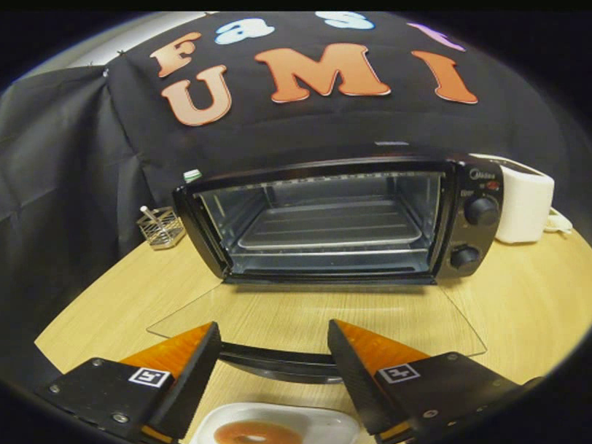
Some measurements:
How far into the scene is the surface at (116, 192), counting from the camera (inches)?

about 29 in

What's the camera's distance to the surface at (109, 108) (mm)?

about 600 mm

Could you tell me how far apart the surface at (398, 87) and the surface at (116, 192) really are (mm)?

about 1068 mm

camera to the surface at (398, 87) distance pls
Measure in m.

about 0.48 m

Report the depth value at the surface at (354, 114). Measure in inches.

about 22 in

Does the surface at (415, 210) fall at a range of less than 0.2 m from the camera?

no

